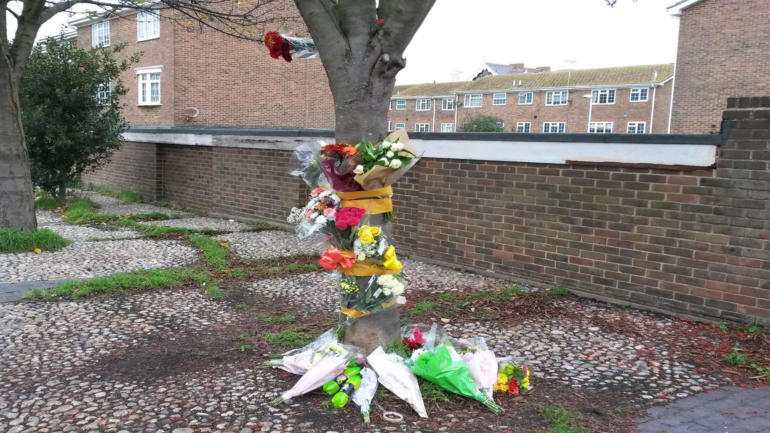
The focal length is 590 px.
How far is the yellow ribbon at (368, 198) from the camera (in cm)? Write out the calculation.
Edges: (340, 202), (392, 195)
Actual size: about 36.9 cm
Apparent size = sqrt((392 - 340)^2 + (202 - 195)^2) = 52 px
Distance = focal length * actual size / apparent size = 590 * 36.9 / 52 = 418.7 cm
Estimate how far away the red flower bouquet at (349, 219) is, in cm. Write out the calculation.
Edges: (334, 214), (364, 214)
Actual size: about 20.4 cm
Apparent size = 364 - 334 = 30 px
Distance = focal length * actual size / apparent size = 590 * 20.4 / 30 = 401.2 cm
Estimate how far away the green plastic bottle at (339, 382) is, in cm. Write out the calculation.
Edges: (321, 388), (360, 376)
Actual size: about 26.4 cm
Apparent size = sqrt((360 - 321)^2 + (388 - 376)^2) = 41 px
Distance = focal length * actual size / apparent size = 590 * 26.4 / 41 = 379.9 cm
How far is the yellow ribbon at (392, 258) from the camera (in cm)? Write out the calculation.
Edges: (389, 246), (400, 270)
Actual size: about 18.6 cm
Apparent size = sqrt((400 - 389)^2 + (270 - 246)^2) = 26 px
Distance = focal length * actual size / apparent size = 590 * 18.6 / 26 = 422.1 cm
